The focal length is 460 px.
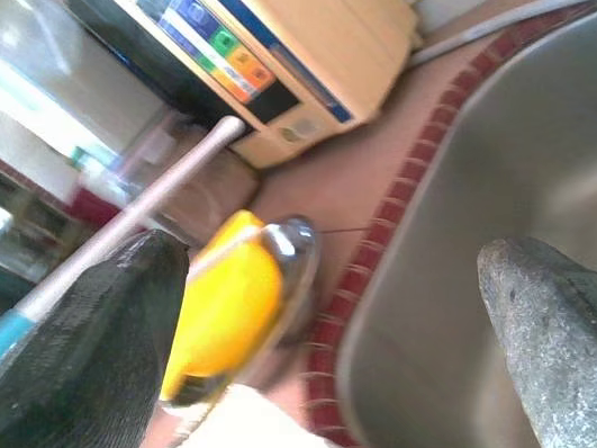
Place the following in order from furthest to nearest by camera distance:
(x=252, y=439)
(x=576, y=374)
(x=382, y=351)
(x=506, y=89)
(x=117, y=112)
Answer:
(x=117, y=112), (x=506, y=89), (x=382, y=351), (x=252, y=439), (x=576, y=374)

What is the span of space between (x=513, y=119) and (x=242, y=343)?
266 mm

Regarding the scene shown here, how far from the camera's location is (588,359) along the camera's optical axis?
0.206ft

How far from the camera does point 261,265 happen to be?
0.30 meters

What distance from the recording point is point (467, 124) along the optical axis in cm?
34.4

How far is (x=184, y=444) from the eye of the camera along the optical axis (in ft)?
0.79

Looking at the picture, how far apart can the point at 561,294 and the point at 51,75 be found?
54.7 centimetres

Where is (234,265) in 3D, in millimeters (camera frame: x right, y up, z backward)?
(-42, -27, -294)

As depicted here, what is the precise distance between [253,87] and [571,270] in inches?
14.83

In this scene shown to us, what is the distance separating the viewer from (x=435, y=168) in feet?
1.08

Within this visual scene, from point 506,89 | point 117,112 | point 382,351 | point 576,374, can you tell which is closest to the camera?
point 576,374

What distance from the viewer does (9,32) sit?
1.543 feet

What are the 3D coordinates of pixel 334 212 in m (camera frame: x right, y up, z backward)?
(0.030, 0.010, -0.369)

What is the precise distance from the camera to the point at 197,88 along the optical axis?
18.51 inches

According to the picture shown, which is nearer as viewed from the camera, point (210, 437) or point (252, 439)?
point (252, 439)

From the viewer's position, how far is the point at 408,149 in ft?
1.13

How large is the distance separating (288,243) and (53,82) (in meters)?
0.35

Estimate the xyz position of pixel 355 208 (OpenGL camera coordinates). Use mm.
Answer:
(45, 12, -345)

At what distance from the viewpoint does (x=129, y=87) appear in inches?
20.47

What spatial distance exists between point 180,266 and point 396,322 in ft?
0.76

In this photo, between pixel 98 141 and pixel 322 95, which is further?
pixel 98 141

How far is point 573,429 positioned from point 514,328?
0.069ft

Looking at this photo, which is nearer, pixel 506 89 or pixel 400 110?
pixel 506 89
